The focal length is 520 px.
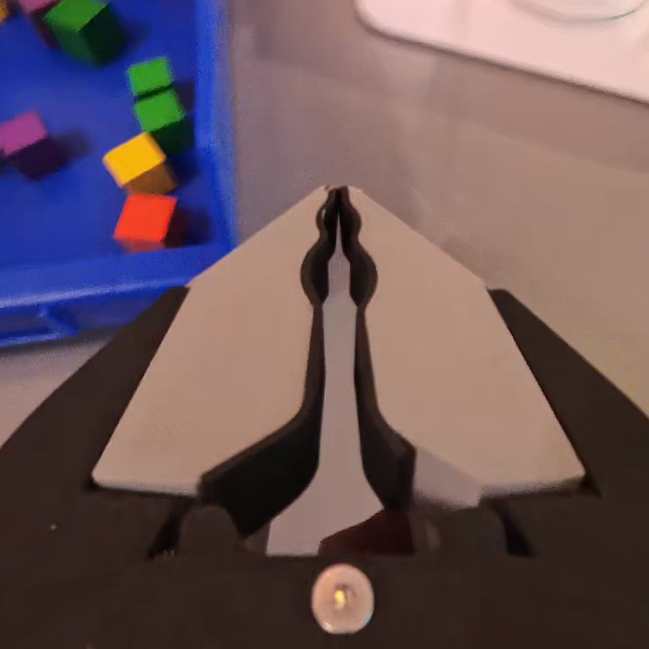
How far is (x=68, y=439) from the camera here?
73mm

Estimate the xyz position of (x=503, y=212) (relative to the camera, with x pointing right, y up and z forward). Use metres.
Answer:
(0.081, 0.052, 0.228)

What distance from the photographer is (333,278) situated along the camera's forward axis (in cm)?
22.3

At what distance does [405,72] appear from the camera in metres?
0.261

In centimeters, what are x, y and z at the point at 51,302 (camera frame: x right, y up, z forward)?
(-8.4, 0.9, 16.5)

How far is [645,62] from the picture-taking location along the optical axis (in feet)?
0.815

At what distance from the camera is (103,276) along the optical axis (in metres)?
0.166

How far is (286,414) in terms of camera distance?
0.075m

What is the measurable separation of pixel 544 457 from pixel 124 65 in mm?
292

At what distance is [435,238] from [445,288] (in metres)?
0.137

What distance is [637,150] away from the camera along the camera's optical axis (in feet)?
0.769

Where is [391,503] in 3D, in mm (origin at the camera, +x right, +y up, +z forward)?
(10, -25, 82)

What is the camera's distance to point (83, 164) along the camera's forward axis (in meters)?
0.250

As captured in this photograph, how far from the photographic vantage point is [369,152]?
0.244 metres
